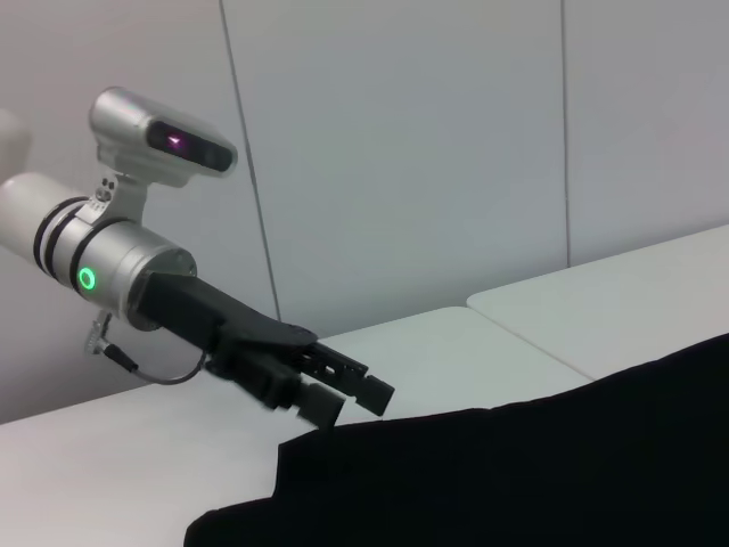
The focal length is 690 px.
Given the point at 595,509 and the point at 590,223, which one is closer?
the point at 595,509

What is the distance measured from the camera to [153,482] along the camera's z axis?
0.57m

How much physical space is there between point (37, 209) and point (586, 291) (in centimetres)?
61.6

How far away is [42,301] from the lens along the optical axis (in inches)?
30.61

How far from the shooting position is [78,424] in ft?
2.25

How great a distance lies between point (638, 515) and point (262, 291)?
0.53 meters

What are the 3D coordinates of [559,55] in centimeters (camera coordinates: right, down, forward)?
(23.4, -27.3, 86.2)

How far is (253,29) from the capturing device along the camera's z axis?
750mm

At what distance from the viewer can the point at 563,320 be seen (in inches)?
30.55

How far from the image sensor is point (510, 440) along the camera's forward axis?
1.827 feet

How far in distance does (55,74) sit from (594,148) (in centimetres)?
65.3

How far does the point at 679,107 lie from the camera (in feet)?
3.07

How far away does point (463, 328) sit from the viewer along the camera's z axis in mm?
794

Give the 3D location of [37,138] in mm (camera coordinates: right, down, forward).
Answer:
(-348, -143, 726)

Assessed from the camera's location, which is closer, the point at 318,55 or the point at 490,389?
the point at 490,389

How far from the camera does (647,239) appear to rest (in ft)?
3.27

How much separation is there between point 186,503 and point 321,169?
1.395ft

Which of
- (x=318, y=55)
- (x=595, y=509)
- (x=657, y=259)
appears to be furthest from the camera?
(x=657, y=259)

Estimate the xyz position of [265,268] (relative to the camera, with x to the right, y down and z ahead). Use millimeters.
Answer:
(-129, -8, 847)

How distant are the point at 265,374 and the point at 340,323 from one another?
1.504ft

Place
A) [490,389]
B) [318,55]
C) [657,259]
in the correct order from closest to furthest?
1. [490,389]
2. [318,55]
3. [657,259]

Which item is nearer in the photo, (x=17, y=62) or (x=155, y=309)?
(x=155, y=309)

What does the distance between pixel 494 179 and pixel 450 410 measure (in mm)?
379
